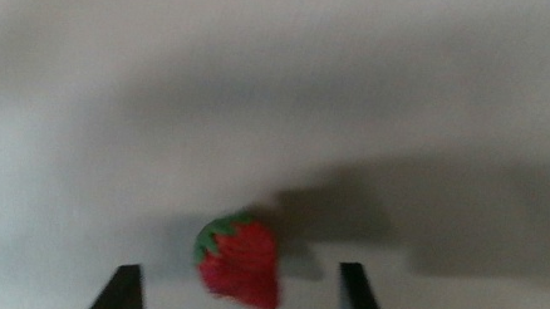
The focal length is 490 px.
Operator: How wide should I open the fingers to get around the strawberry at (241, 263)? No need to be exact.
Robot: Around 3 cm.
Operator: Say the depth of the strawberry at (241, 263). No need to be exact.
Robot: Around 18 cm.
